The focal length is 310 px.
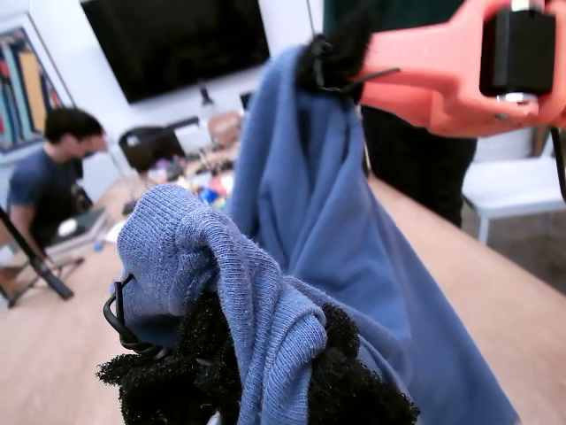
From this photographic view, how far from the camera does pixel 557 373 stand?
353mm

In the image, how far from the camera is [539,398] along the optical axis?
1.097 feet

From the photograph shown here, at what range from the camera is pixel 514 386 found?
352 millimetres

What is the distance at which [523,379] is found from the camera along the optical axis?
356mm
